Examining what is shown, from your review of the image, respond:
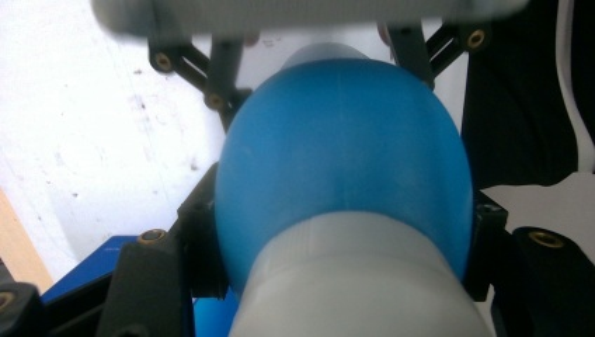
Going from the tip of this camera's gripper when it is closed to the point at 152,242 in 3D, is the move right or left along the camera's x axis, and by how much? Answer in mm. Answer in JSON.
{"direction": "left", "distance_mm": 44}

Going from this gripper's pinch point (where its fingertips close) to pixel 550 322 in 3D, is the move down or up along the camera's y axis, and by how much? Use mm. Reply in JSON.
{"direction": "down", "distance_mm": 21}

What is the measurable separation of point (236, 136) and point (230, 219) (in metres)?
0.021

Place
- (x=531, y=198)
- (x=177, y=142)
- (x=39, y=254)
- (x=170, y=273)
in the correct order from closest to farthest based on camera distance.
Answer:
1. (x=170, y=273)
2. (x=177, y=142)
3. (x=39, y=254)
4. (x=531, y=198)

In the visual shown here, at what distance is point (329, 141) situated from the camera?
6.9 cm

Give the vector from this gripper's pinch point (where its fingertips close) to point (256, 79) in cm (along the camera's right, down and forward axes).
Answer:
(-4.6, -8.5, 15.5)

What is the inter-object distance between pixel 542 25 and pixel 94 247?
55.9 centimetres

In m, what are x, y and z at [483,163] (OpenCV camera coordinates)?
(0.224, -0.005, 0.361)

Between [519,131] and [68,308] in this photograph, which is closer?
[68,308]

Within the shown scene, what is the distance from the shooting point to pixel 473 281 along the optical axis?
80mm

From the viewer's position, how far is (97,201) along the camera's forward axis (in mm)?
343

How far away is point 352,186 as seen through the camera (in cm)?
6.7

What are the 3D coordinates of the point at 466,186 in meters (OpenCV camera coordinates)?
(0.042, 0.004, 0.075)

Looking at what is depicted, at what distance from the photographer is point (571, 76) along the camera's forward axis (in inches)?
12.01

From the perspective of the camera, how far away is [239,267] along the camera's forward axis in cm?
7.5

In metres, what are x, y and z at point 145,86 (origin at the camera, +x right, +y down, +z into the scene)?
(-0.141, -0.076, 0.282)

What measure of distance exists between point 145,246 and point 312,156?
43 mm

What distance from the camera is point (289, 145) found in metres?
0.070

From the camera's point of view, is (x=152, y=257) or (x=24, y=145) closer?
(x=152, y=257)

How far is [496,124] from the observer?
1.127 ft

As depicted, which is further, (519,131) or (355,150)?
(519,131)

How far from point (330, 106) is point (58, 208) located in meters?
0.410

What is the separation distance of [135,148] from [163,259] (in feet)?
0.930

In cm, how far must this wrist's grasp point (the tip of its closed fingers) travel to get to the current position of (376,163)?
4.6

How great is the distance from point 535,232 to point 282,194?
0.061 meters

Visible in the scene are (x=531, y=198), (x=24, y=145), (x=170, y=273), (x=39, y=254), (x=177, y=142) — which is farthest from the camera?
(x=531, y=198)

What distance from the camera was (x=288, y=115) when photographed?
0.073 m
